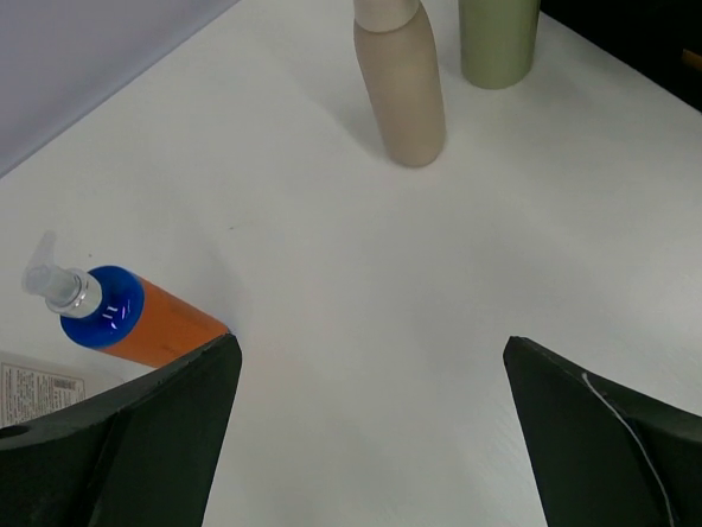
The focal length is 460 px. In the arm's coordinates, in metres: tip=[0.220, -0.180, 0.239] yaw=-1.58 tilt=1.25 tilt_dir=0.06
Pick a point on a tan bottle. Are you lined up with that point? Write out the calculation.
Tan bottle: at (396, 52)
Going straight down, the gripper lands at: (435, 421)
Error right in the image ≈ -0.007 m
Error up in the image ≈ 0.239 m
Image right, in the arm's axes = (cos(yaw), sin(yaw)) = (cos(-1.58), sin(-1.58)) = (-0.009, -1.000)
Image up, in the arm's axes = (-sin(yaw), cos(yaw)) = (1.000, -0.009)
Move = error right · image right + error up · image up = -0.007 · (-0.009, -1.000) + 0.239 · (1.000, -0.009) = (0.239, 0.005) m
Goal = tip + move = (0.220, -0.180) + (0.239, 0.005) = (0.459, -0.175) m
Length of the move = √(0.239² + 0.005²) = 0.239 m
Lined up (within 0.02 m)? 0.239 ≥ 0.02, so no
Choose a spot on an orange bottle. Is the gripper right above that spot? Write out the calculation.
Orange bottle: at (114, 313)
Going straight down, the gripper lands at: (435, 421)
Error right in the image ≈ -0.186 m
Error up in the image ≈ 0.053 m
Image right, in the arm's axes = (cos(yaw), sin(yaw)) = (cos(-1.58), sin(-1.58)) = (-0.009, -1.000)
Image up, in the arm's axes = (-sin(yaw), cos(yaw)) = (1.000, -0.009)
Move = error right · image right + error up · image up = -0.186 · (-0.009, -1.000) + 0.053 · (1.000, -0.009) = (0.055, 0.186) m
Goal = tip + move = (0.220, -0.180) + (0.055, 0.186) = (0.275, 0.006) m
Length of the move = √(0.055² + 0.186²) = 0.194 m
Lined up (within 0.02 m)? 0.194 ≥ 0.02, so no
